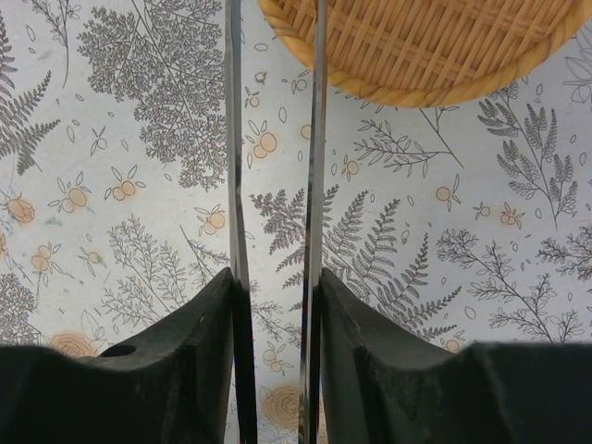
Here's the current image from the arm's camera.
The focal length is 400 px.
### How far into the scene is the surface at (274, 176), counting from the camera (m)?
approx. 0.245m

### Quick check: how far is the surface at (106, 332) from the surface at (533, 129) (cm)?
approx. 30.9cm

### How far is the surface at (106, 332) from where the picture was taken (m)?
approx. 0.288m

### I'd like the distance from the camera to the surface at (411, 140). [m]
approx. 0.234m

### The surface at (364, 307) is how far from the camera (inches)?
approx. 4.1in

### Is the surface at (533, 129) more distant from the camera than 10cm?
yes

